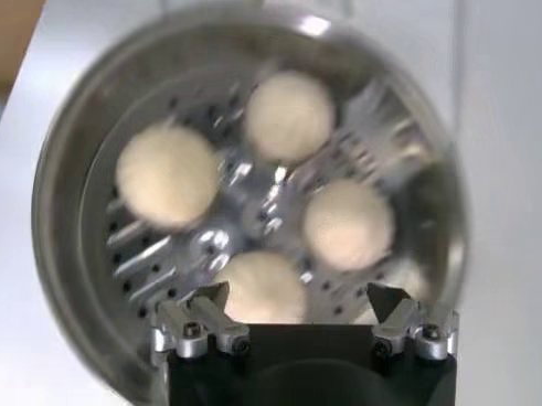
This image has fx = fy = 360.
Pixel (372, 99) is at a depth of 316 mm.
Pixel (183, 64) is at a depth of 304 mm.
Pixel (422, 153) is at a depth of 291 mm.
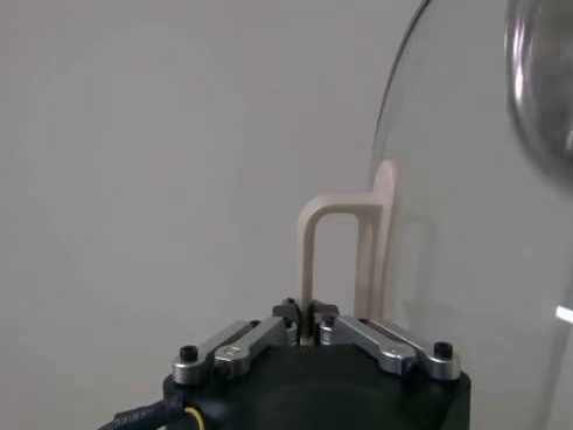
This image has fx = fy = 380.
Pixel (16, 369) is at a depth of 525 mm.
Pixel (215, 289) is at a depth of 499 mm.
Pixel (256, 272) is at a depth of 496 mm.
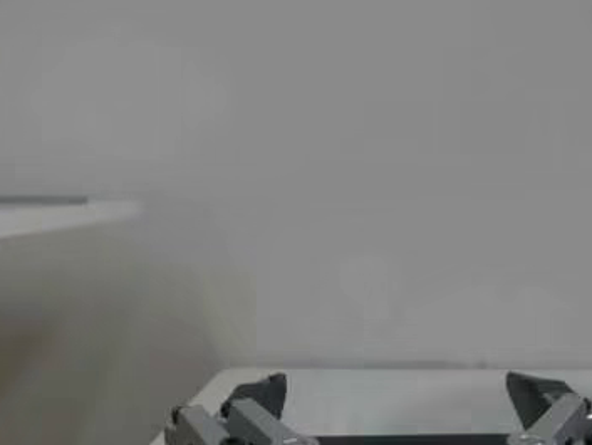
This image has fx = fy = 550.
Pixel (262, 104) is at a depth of 661 mm.
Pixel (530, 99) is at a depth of 604 mm.
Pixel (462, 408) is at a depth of 529 mm.
